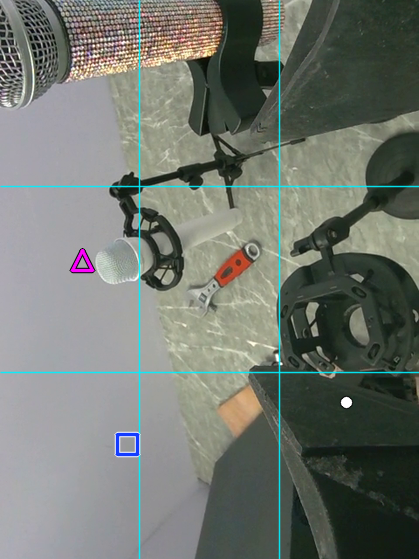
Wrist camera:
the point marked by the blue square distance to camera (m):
0.951
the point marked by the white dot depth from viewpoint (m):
0.120
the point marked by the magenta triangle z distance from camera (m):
0.796
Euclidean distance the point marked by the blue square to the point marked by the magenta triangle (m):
0.467
